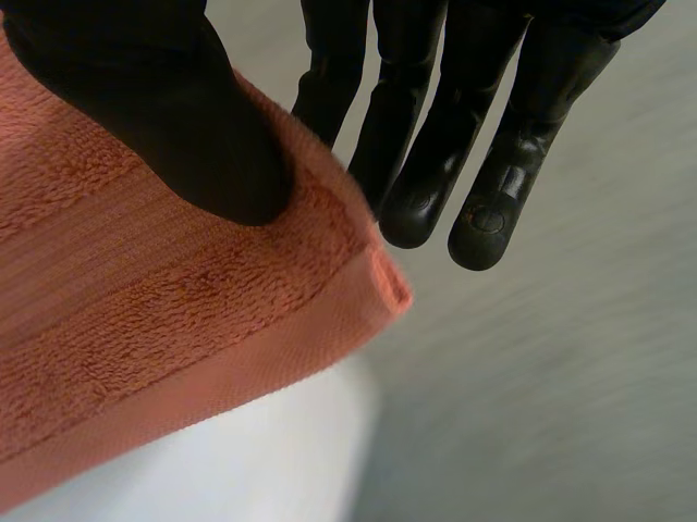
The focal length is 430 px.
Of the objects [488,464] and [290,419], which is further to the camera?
[488,464]

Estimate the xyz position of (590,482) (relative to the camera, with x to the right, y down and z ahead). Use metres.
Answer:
(0.328, 0.300, 0.566)

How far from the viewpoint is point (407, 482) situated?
0.62 metres

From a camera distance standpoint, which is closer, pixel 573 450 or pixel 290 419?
pixel 290 419

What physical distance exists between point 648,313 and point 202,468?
1.698 ft

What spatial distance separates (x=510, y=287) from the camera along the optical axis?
555 millimetres

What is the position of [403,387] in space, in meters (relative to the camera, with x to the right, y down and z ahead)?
(0.084, 0.186, 0.612)

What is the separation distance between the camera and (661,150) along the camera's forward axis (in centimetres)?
48.5

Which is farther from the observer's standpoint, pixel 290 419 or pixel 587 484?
pixel 587 484

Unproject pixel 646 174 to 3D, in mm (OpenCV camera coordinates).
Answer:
(352, -97, 496)

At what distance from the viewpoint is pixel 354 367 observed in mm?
598

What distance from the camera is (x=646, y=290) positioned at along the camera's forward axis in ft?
1.66

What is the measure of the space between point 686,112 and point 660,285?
19.6 centimetres

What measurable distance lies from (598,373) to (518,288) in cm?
14.4

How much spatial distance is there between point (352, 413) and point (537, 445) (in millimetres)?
257

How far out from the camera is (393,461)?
0.62 m

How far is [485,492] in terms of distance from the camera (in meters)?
0.61

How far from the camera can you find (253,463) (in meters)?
0.38

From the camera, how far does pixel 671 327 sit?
505 millimetres

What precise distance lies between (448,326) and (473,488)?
24.4 cm

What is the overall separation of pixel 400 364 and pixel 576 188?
32.5 centimetres
